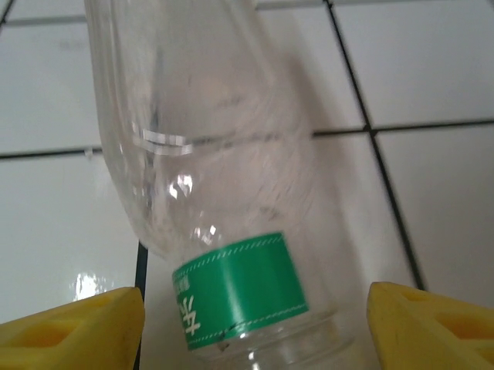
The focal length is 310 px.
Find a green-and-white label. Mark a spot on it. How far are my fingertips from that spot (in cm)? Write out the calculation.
Where the fingertips would meet: pixel (253, 300), depth ≈ 9.3 cm
Green-and-white label: pixel (241, 288), depth ≈ 6.6 cm
Forward = object depth − fingertip depth = 6.6 − 9.3 = -2.7 cm
Right of the fingertips ≈ -0.3 cm
Down from the fingertips ≈ -1.3 cm
Distance = √(forward² + right² + down²) = √((-2.7)² + (-0.3)² + (-1.3)²) = 3.0 cm
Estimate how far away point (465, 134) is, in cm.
13.8
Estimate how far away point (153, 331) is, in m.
0.10
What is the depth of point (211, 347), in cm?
6.7
